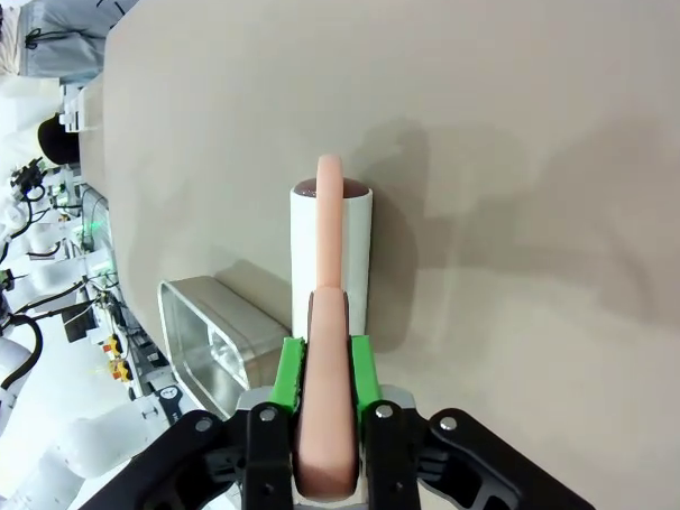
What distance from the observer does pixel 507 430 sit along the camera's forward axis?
194 mm

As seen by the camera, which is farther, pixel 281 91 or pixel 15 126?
pixel 15 126

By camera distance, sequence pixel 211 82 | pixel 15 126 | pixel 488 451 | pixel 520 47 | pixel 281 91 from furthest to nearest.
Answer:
pixel 15 126
pixel 211 82
pixel 281 91
pixel 520 47
pixel 488 451

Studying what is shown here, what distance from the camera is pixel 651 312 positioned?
5.20 inches

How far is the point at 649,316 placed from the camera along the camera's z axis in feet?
0.44

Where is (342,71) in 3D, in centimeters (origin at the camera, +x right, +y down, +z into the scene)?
(0.2, -11.2, 23.2)

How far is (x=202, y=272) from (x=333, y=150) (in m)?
0.26

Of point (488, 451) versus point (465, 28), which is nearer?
point (488, 451)

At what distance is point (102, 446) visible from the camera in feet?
2.04

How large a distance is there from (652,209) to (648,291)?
34 millimetres

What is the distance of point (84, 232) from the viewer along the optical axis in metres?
2.14

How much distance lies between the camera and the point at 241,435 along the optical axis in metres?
0.11

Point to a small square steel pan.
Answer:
[205, 332]

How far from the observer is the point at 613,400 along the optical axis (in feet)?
0.49

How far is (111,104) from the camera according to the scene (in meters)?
0.66

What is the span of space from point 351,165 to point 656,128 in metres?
0.17

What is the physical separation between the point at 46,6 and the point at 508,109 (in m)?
1.54

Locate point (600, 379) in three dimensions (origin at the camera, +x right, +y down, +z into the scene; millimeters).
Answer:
(119, 56, 152)
